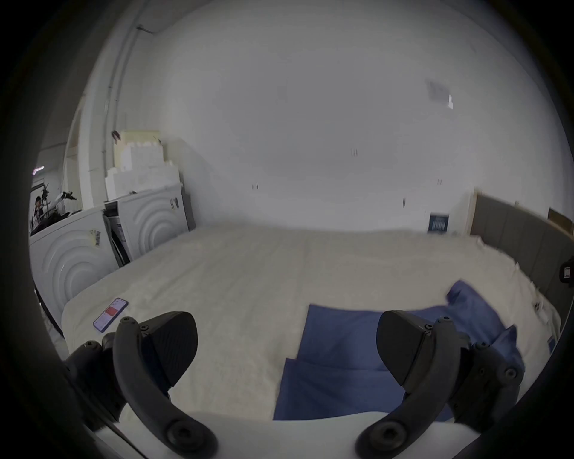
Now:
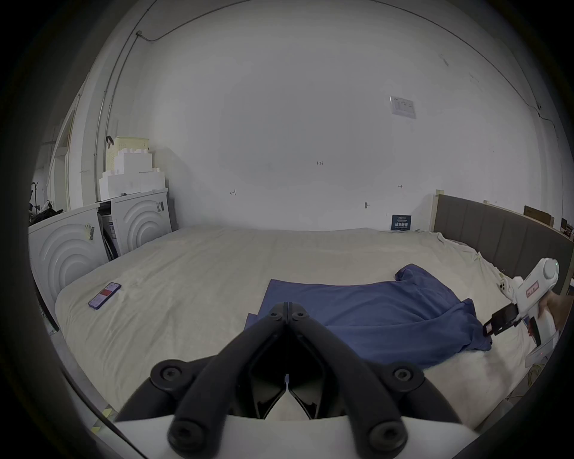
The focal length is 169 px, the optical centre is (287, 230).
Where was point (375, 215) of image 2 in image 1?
[411, 214]
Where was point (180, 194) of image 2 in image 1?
[196, 188]
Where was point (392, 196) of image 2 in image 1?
[432, 194]
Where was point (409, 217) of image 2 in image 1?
[447, 217]
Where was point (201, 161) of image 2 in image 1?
[219, 152]
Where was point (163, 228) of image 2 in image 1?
[178, 227]
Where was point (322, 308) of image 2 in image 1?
[374, 346]
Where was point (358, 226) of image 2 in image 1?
[394, 226]
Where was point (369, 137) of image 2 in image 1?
[407, 126]
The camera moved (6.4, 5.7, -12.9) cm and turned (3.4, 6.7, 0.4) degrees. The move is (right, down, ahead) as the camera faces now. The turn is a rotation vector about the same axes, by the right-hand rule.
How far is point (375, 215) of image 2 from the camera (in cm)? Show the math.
Same point in image 1: (411, 214)
Lens distortion: too large to triangulate
Depth ≈ 110.6 cm
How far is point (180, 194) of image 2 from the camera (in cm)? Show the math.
Same point in image 1: (196, 188)
Lens distortion: too large to triangulate
Depth ≈ 126.9 cm
